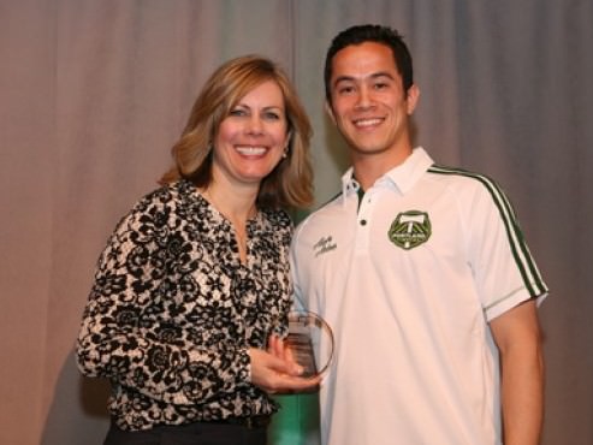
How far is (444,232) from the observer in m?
1.74

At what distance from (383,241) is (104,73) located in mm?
1247

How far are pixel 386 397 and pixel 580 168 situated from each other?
4.79 ft

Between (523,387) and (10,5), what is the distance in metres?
2.02

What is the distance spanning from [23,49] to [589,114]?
2039 millimetres

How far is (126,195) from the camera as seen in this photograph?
2495 mm

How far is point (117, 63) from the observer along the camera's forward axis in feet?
8.21

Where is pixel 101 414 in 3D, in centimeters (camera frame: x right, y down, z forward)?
(-65, 64, 244)

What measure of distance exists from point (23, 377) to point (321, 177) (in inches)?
47.9

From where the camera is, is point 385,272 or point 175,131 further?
point 175,131

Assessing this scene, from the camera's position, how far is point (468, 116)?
2.72 m

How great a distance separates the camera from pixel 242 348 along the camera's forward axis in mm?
1683

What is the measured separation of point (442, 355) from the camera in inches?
66.8

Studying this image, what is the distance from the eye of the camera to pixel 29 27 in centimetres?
247

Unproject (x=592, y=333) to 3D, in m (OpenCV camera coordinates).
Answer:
(1.10, 0.41, 2.70)

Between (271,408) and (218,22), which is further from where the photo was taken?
(218,22)

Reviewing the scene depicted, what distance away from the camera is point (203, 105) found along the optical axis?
1.90m

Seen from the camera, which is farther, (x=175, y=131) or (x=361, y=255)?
(x=175, y=131)

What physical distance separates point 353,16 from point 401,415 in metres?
1.54

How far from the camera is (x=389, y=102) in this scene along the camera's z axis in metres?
1.91

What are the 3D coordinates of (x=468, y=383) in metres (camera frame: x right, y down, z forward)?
(0.40, 0.37, 1.69)
